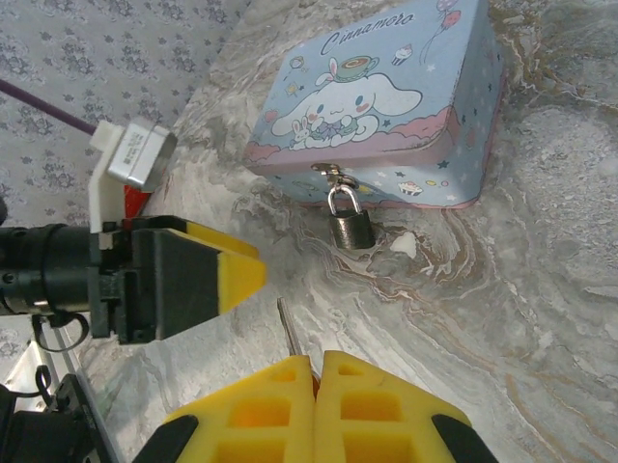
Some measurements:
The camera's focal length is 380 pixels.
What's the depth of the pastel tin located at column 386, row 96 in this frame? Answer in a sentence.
The pastel tin located at column 386, row 96 lies at roughly 23.7 centimeters from the camera.

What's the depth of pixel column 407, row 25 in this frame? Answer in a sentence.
Pixel column 407, row 25 lies at roughly 25.5 centimeters from the camera.

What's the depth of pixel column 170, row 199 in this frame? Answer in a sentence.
Pixel column 170, row 199 lies at roughly 53.7 centimeters from the camera.

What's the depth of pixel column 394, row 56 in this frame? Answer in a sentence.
Pixel column 394, row 56 lies at roughly 25.0 centimeters from the camera.

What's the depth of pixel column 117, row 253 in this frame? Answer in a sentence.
Pixel column 117, row 253 lies at roughly 22.0 centimeters from the camera.

